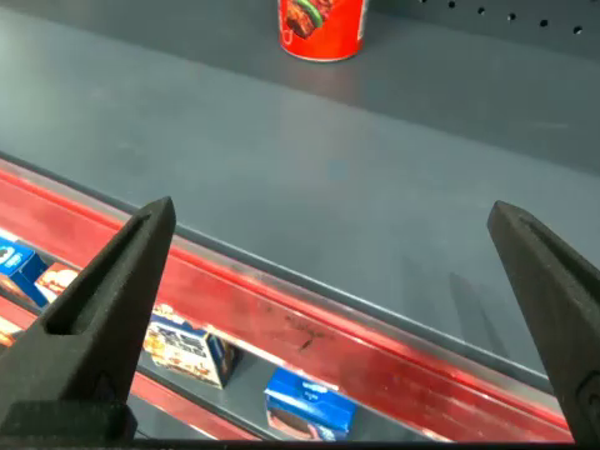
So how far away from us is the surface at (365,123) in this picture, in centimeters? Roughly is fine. 25
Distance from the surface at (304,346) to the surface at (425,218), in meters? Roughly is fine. 0.09
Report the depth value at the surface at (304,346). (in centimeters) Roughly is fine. 18
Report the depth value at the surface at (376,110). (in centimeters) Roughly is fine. 26
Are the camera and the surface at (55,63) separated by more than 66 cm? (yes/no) no
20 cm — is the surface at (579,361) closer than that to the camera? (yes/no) yes
